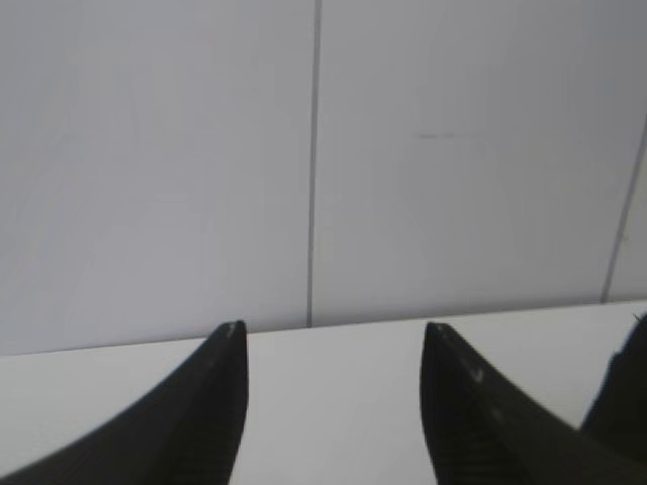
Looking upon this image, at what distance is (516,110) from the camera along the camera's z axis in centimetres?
52.9

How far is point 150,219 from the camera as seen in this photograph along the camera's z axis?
484mm

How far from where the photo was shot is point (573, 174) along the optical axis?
1.877 ft

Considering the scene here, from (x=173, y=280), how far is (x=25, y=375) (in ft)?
0.499

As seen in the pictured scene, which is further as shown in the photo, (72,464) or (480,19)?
(480,19)

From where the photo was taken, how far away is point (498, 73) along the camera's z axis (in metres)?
0.509

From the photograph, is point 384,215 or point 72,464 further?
point 384,215

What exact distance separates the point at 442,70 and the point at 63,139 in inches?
14.17

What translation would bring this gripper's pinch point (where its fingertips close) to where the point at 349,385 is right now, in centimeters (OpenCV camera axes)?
(2.1, 11.1, 32.7)

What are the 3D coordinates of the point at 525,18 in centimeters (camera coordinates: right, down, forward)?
(19.9, -20.4, 49.5)

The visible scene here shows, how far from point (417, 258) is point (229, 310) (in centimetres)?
21.7

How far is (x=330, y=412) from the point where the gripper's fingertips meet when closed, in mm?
317

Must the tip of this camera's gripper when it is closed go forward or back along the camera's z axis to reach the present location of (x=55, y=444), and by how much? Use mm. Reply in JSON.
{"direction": "forward", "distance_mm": 256}

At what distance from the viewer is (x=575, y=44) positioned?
0.516 metres

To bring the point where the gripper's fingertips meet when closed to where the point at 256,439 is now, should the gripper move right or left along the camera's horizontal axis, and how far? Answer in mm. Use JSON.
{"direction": "left", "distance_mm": 54}

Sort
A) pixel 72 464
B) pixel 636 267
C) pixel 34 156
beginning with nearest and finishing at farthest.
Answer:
pixel 72 464 < pixel 34 156 < pixel 636 267

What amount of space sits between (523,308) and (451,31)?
345 millimetres

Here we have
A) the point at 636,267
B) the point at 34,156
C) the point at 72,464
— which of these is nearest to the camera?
the point at 72,464

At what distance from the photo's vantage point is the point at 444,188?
1.793ft

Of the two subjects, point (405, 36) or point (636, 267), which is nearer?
point (405, 36)

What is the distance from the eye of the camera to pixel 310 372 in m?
0.466

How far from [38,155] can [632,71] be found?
60.0 cm

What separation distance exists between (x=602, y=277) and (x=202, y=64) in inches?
21.06

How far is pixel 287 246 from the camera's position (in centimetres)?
52.2

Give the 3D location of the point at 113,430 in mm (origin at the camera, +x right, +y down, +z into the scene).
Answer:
(-31, 30, 74)

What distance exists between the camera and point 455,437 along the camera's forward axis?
0.302ft

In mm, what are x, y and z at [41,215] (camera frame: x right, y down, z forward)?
(-259, -9, 462)
